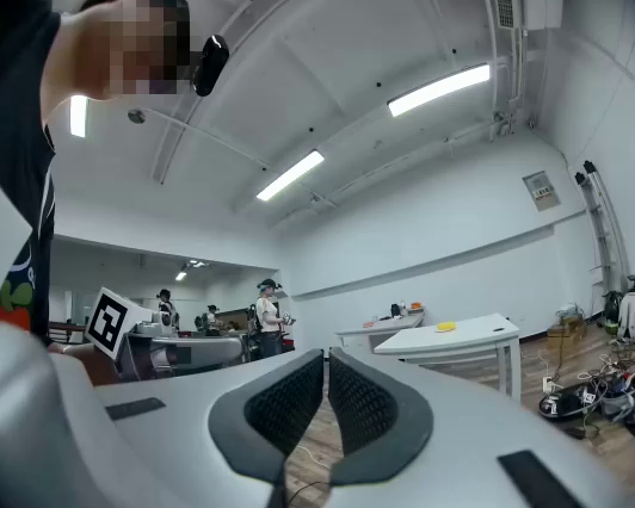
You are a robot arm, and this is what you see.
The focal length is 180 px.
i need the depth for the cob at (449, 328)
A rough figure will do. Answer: Looks like 1.0 m.
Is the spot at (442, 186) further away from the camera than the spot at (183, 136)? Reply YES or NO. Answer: YES
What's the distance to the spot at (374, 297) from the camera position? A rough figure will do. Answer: It's 3.0 m away.
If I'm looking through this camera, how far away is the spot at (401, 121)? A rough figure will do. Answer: Depth: 2.1 m.
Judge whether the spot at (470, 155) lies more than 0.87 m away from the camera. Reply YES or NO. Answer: YES
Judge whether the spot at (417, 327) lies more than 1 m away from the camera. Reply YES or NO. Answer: YES
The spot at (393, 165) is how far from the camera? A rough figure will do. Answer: Roughly 2.7 m.
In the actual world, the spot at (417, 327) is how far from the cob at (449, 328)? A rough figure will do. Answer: Somewhere around 1.7 m.
